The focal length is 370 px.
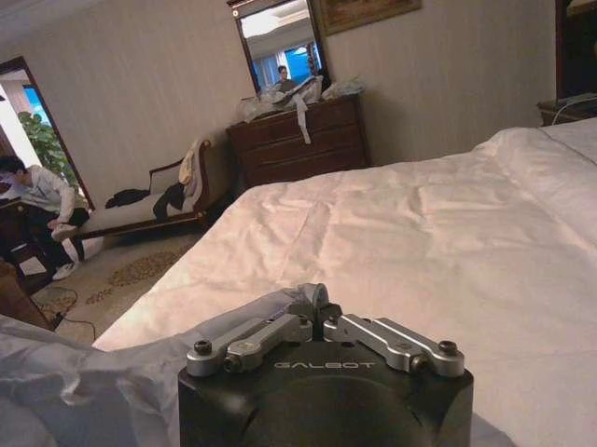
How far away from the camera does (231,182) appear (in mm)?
3684

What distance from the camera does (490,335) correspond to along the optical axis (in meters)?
0.538

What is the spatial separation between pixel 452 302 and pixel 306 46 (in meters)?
3.181

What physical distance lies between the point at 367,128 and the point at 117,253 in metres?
2.802

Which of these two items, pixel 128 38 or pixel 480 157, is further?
pixel 128 38

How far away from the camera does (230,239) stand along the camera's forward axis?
1.240 metres

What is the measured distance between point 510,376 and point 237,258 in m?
0.754

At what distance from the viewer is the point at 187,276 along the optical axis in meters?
1.030

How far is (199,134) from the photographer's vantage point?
3.829 metres

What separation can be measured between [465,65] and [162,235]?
10.970 feet

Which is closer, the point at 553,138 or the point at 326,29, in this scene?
the point at 553,138

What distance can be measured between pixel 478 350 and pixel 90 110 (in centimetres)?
450.5

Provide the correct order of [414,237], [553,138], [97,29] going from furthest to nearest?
[97,29], [553,138], [414,237]

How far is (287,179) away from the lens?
3296 mm

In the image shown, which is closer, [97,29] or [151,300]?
[151,300]

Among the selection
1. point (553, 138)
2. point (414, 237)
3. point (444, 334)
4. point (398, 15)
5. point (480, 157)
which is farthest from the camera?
point (398, 15)

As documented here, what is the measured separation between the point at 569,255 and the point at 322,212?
0.731 metres

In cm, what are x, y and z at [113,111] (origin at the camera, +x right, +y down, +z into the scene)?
(-195.8, -125.0, 392.9)

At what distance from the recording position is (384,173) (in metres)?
1.514

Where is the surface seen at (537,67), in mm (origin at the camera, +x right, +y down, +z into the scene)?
(2051, -1339, 3036)

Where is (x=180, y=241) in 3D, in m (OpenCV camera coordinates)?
(-1.093, 0.150, 3.517)

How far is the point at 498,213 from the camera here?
88.8cm

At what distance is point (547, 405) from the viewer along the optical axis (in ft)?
1.371
